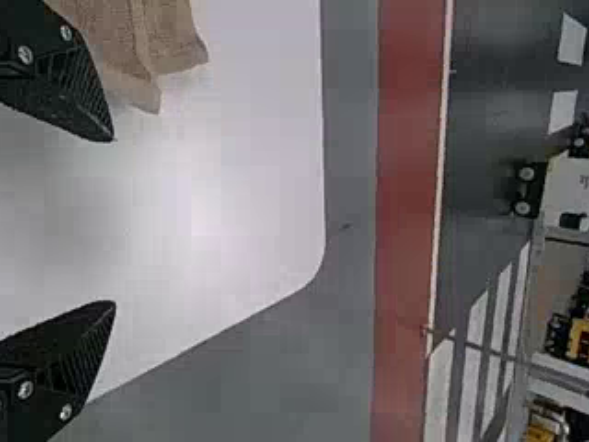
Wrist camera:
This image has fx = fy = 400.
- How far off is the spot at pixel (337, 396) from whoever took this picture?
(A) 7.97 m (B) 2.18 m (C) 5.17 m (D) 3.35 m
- B
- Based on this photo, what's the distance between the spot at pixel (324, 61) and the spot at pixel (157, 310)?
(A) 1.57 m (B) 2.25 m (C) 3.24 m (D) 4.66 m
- A
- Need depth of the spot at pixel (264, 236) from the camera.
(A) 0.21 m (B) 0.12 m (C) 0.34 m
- C
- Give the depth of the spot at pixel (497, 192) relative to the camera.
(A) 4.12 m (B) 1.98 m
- A
